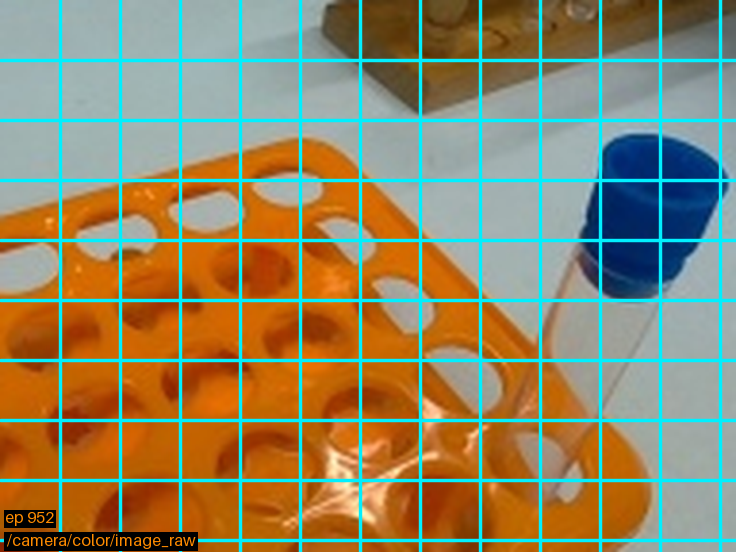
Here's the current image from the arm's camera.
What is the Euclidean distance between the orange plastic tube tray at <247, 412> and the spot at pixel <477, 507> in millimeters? ~45 millimeters
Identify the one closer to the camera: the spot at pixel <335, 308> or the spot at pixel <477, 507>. I'd say the spot at pixel <477, 507>.
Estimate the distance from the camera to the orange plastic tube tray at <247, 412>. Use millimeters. Somewhere near 156 millimeters.
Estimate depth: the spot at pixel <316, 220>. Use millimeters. The depth is 199 millimeters.
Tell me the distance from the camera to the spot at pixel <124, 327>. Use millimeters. 164 millimeters from the camera.
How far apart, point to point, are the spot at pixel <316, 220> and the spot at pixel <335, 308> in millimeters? About 30 millimeters.
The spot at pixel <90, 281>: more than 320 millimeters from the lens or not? no
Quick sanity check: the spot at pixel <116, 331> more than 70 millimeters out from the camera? yes
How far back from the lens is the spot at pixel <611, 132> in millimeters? Close to 336 millimeters.
